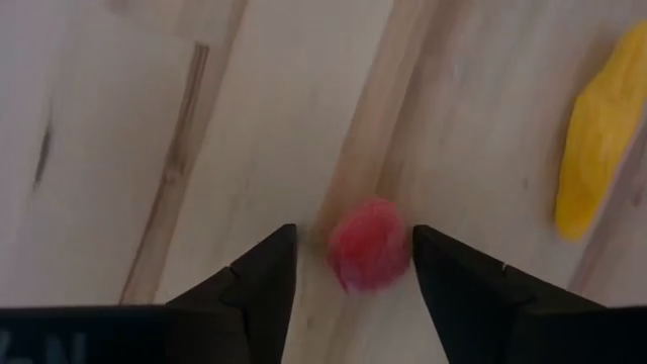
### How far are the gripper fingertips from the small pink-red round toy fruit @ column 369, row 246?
13 millimeters

